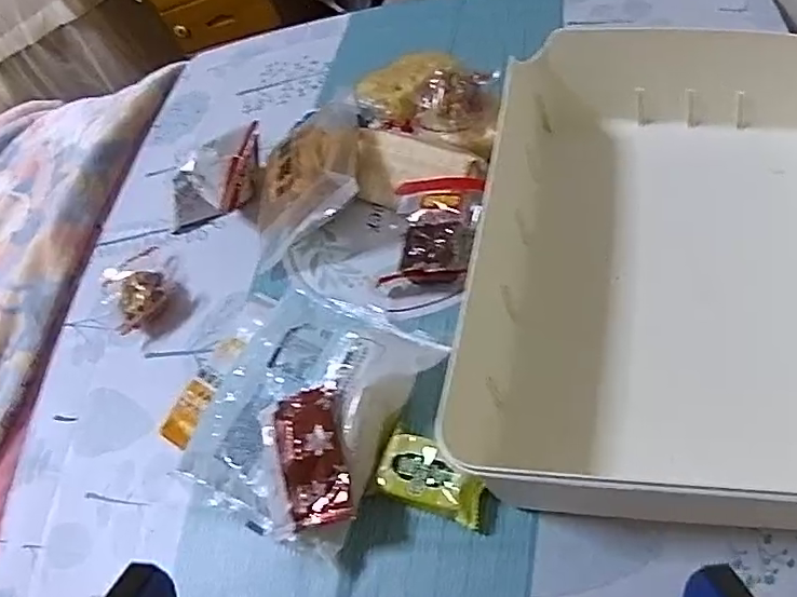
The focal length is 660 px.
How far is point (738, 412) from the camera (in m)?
0.34
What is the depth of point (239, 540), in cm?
39.2
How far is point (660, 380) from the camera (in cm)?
36.2
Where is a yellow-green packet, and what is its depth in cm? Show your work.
Location: (417, 476)
Edge pixels: (381, 456), (482, 497)
Size in pixels = √((482 - 381)² + (497 - 456)²) = 109 px
Actual size ≈ 6.2 cm
Depth = focal length · actual size / size in pixels = 660 · 6.2 / 109 = 37.5 cm
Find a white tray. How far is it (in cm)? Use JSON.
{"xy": [705, 325], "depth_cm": 36.9}
